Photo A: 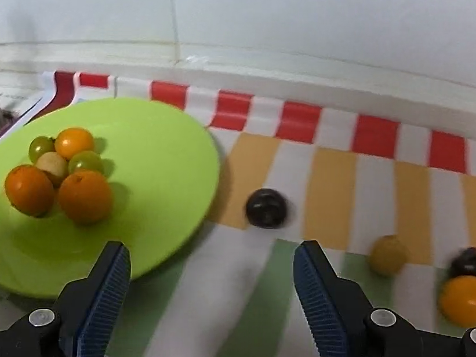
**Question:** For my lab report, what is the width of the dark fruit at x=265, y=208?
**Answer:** 2.8 centimetres

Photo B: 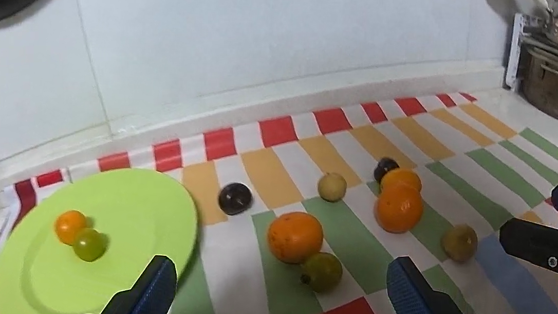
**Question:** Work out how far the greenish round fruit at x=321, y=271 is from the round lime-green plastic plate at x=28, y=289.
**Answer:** 25.0 centimetres

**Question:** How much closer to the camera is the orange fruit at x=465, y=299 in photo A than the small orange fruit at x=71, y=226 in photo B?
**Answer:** 8.3 centimetres

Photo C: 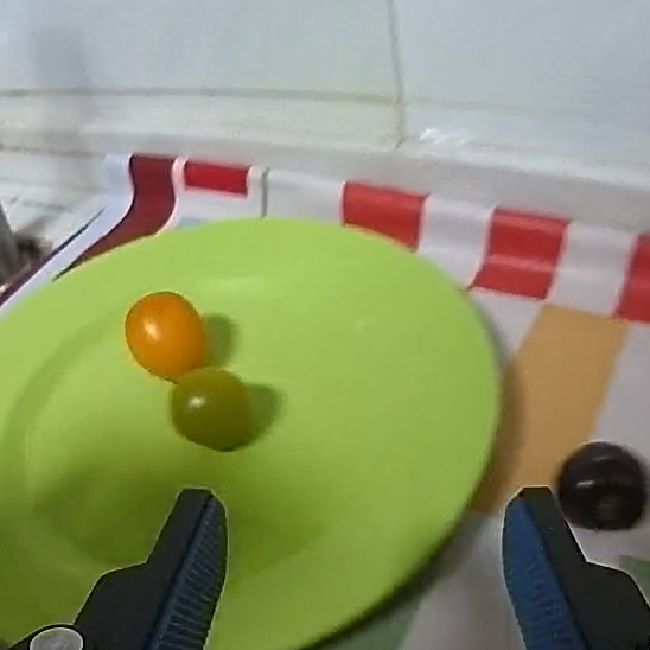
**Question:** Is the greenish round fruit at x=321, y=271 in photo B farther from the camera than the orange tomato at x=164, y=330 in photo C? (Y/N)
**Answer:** N

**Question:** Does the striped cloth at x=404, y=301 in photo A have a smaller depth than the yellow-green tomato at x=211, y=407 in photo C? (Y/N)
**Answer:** Y

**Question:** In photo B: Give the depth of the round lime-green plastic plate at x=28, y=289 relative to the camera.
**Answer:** 19.6 centimetres

